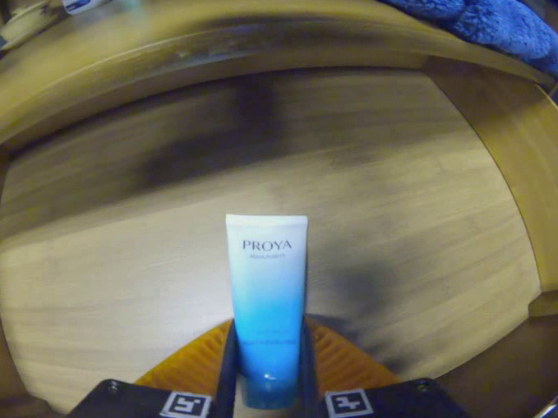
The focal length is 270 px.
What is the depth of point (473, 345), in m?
0.14
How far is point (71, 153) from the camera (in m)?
0.20
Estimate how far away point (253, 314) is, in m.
0.12
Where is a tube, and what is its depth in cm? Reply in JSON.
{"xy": [267, 237], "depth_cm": 11.9}
